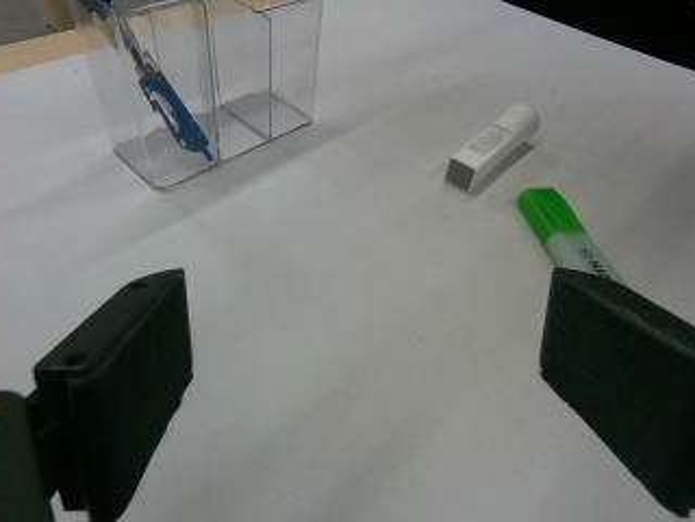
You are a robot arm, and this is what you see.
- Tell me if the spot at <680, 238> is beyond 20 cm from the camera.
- yes
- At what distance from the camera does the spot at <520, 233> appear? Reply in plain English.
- 28.2 cm from the camera.
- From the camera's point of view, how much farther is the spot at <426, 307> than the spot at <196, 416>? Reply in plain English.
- Approximately 5.2 cm.
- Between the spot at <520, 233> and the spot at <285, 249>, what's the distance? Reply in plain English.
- The distance is about 13.9 cm.
